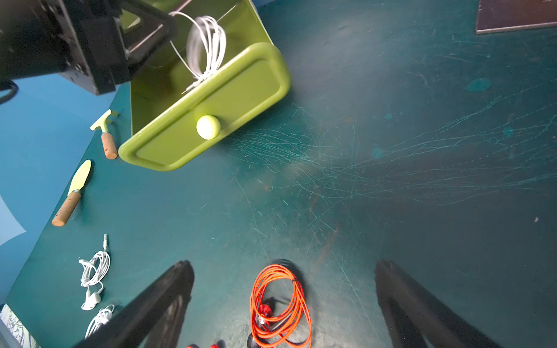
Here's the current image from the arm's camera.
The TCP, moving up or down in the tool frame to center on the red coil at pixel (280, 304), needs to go 0.129 metres down.
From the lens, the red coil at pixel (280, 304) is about 0.208 metres away.
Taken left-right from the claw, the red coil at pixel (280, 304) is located 0.001 metres right.
